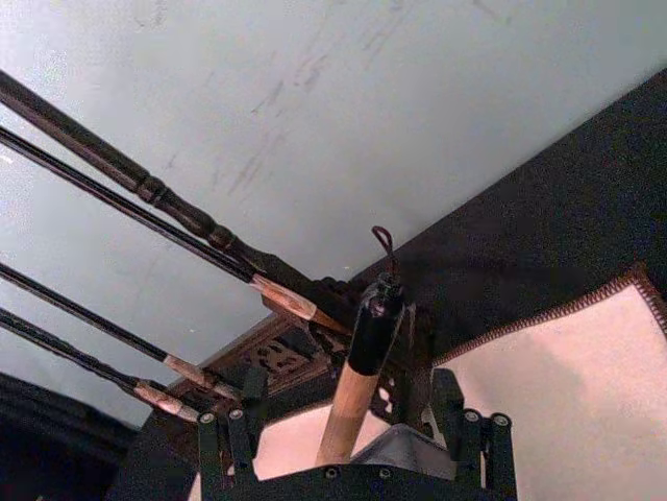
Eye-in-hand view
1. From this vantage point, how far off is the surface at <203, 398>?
37.0 centimeters
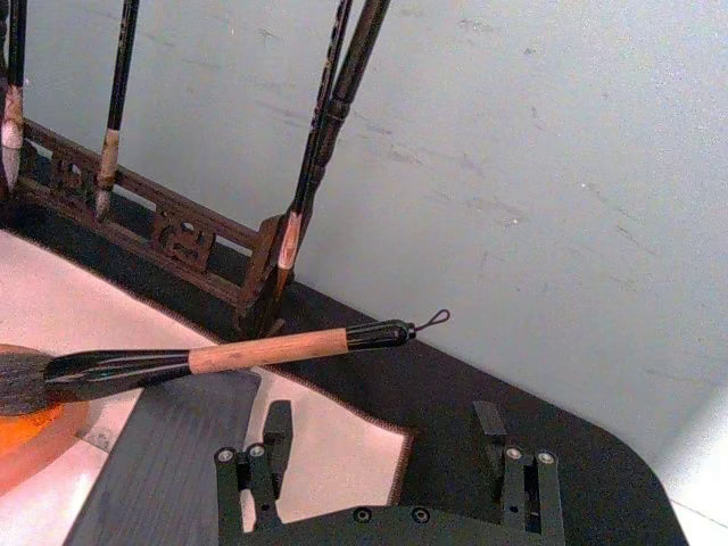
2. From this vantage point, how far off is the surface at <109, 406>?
26.5 centimeters
